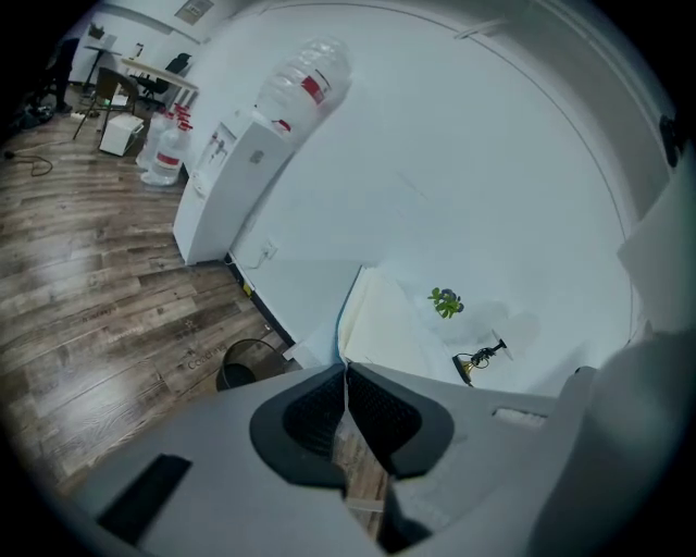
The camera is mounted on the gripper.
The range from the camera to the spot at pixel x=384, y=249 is 27 in.
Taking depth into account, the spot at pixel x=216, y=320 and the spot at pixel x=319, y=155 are 39 in apart.
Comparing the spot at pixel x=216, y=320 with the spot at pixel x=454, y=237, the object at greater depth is the spot at pixel x=216, y=320.
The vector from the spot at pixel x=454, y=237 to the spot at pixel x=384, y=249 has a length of 12 in.
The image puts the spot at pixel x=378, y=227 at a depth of 26 in.
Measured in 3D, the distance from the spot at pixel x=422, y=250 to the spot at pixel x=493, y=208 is 14 in.
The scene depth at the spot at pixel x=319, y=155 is 26 in.
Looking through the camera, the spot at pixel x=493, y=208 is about 20 in away.
